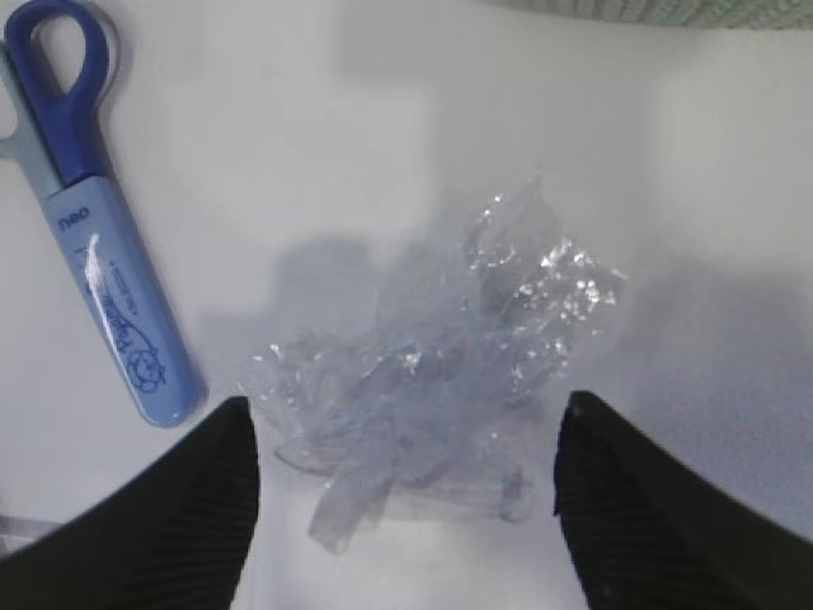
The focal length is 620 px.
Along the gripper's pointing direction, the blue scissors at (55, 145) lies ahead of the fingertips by 71 mm.
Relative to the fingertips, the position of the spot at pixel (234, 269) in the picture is higher.
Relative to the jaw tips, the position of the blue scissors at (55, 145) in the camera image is higher.
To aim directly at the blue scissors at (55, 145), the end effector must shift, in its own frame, up.
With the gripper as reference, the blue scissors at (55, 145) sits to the left.
